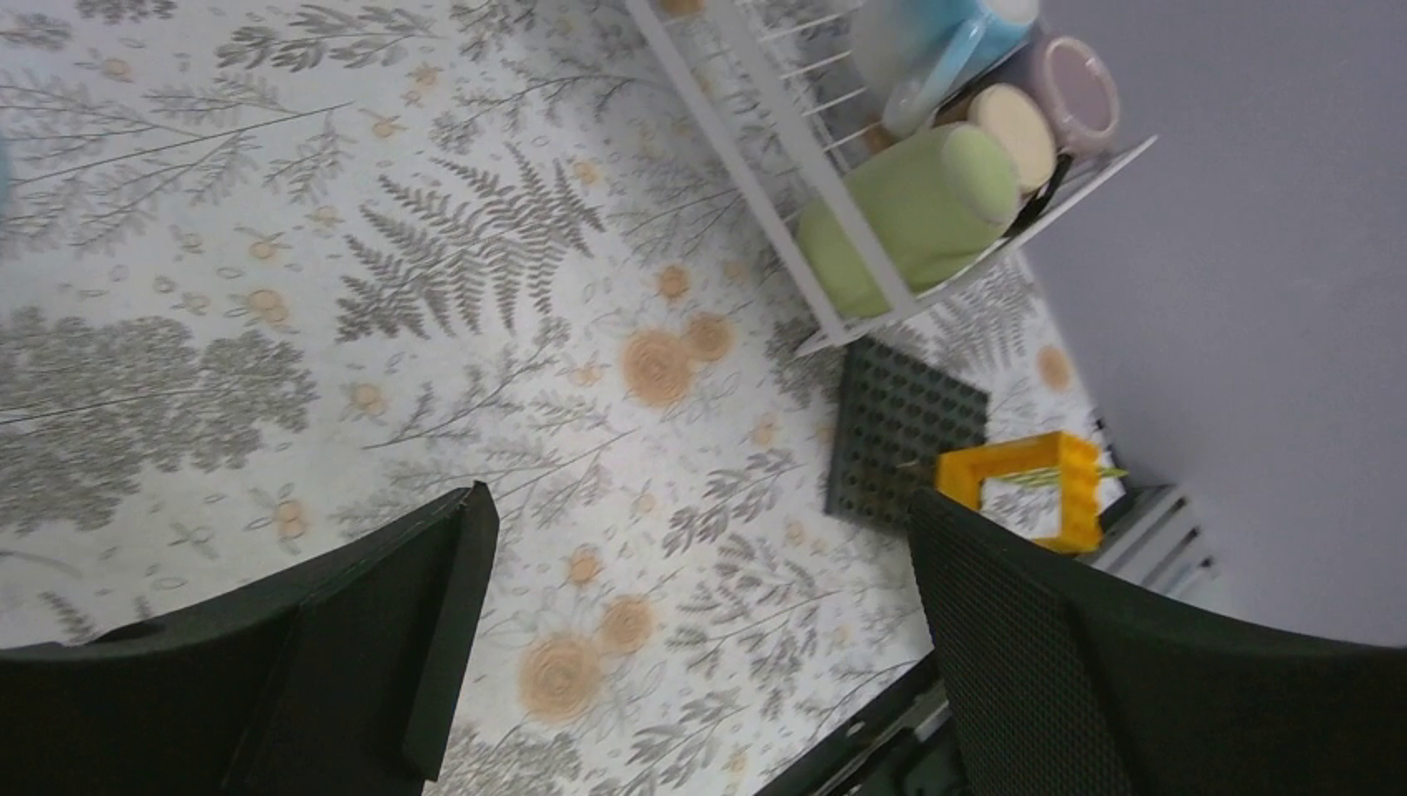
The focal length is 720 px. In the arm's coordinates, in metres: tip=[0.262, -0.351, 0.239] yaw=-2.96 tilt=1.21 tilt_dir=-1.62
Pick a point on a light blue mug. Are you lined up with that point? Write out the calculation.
Light blue mug: pixel (974, 53)
Where the gripper would land, going straight down: (454, 557)
Gap right in the picture ≈ 0.245 m
Gap up in the picture ≈ 0.298 m
Picture right, in the arm's axes = (cos(yaw), sin(yaw)) = (cos(-2.96), sin(-2.96)) = (-0.984, -0.181)
Picture up, in the arm's axes = (-sin(yaw), cos(yaw)) = (0.181, -0.984)
Move = gap right × picture right + gap up × picture up = 0.245 × (-0.984, -0.181) + 0.298 × (0.181, -0.984) = (-0.187, -0.338) m
New position = tip + move = (0.262, -0.351) + (-0.187, -0.338) = (0.075, -0.689) m
Distance to move = √((-0.187)² + (-0.338)²) = 0.386 m
Lined up (within 0.02 m)? 0.386 ≥ 0.02, so no
